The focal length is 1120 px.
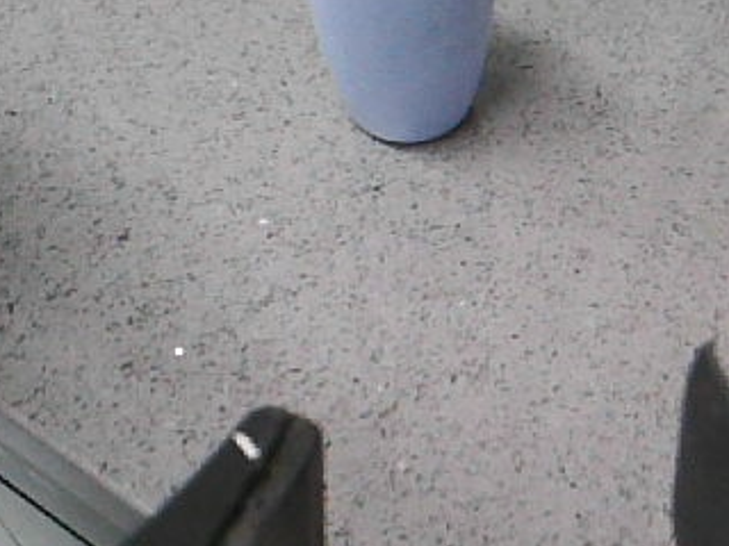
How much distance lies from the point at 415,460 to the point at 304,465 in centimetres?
27.9

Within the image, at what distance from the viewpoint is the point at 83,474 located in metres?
0.390

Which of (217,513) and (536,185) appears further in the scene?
(536,185)

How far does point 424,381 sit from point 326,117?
0.445ft

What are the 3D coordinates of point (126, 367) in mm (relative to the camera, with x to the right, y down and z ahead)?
(-82, 32, 408)

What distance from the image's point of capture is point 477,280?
16.49 inches

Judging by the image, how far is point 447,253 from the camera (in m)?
0.428

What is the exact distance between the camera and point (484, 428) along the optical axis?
0.382 meters

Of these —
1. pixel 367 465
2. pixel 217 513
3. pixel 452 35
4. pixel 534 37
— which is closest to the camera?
pixel 217 513

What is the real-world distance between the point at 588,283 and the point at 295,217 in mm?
117

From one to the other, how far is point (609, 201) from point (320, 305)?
4.79 inches

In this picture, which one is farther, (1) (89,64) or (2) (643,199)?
(1) (89,64)

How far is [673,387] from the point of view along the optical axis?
386 millimetres

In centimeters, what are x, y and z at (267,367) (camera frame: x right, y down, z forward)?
(-3.4, 3.3, 40.4)

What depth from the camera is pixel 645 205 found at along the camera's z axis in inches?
17.11

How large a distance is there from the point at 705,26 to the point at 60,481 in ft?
1.081

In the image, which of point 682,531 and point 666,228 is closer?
point 682,531

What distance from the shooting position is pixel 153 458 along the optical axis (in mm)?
386

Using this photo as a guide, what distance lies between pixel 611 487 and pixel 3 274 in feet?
0.773

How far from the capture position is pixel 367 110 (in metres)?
0.446

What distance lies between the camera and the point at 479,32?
1.375 ft

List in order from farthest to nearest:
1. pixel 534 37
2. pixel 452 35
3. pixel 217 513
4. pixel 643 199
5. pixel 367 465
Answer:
pixel 534 37 > pixel 643 199 > pixel 452 35 > pixel 367 465 > pixel 217 513

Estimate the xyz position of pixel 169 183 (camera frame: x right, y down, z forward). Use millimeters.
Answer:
(-78, -36, 459)
